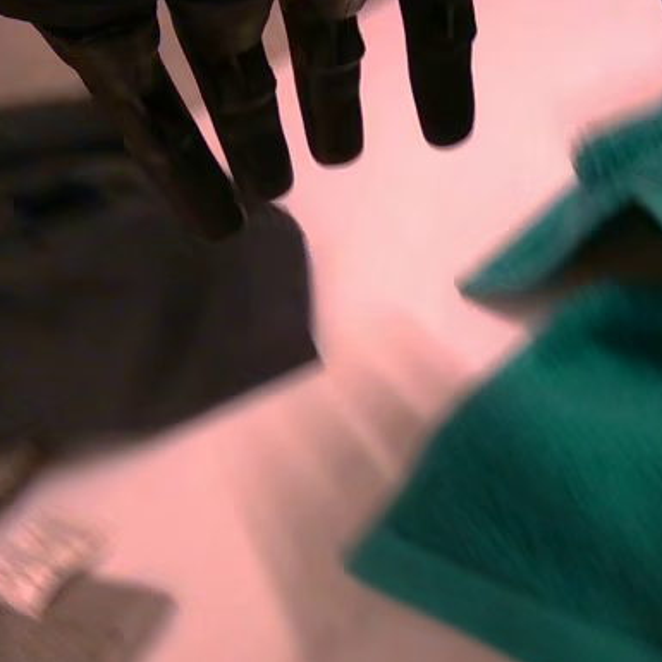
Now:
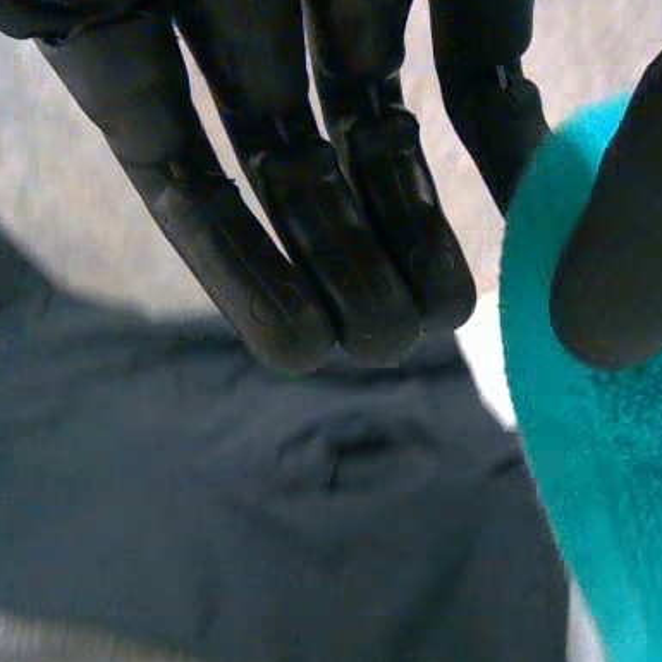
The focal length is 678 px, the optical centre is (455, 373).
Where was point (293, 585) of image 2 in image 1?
[14, 349]
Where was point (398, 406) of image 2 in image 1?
[103, 170]
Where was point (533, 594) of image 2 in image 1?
[276, 302]
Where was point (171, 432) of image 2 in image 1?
out of view
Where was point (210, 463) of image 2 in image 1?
out of view
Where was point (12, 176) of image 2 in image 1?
out of view
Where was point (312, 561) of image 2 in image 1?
[29, 321]
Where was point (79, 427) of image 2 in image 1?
out of view
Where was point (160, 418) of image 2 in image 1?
out of view
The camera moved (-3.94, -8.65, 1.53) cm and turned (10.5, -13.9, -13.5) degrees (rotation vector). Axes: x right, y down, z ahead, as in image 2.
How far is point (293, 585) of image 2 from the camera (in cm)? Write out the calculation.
Same point in image 1: (14, 349)
Lens distortion: small
Without the rotation = (14, 349) rotated by (-10.5, 13.9, 13.5) degrees = (221, 396)
Parallax in y = 396 - 585 = -189 px
Pixels from centre = 396 - 373 = 23 px
Depth = (focal length × move down - pixels from centre × move ahead) / parallax = (678 × (-8.65) - 23 × 1.53) / (-189) = (-5864.7 - 35.19) / (-189) = -5899.89 / (-189) = 31.2 cm
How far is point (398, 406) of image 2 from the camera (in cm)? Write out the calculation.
Same point in image 1: (103, 170)
Lens distortion: small
Without the rotation = (103, 170) rotated by (-10.5, 13.9, 13.5) degrees = (336, 261)
Parallax in y = 261 - 406 = -145 px
Pixels from centre = 261 - 373 = -112 px
Depth = (focal length × move down - pixels from centre × move ahead) / parallax = (678 × (-8.65) - (-112) × 1.53) / (-145) = (-5864.7 - (-171.36)) / (-145) = -5693.34 / (-145) = 39.3 cm
